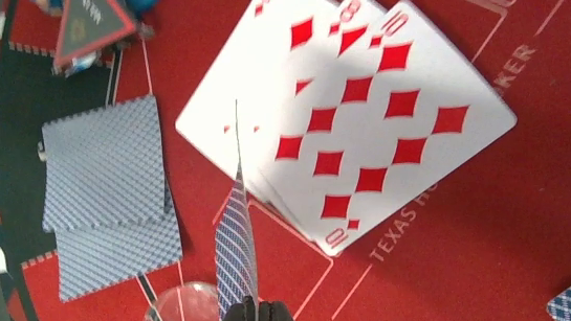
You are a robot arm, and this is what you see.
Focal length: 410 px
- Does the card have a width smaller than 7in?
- Yes
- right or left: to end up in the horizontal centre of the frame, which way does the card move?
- Left
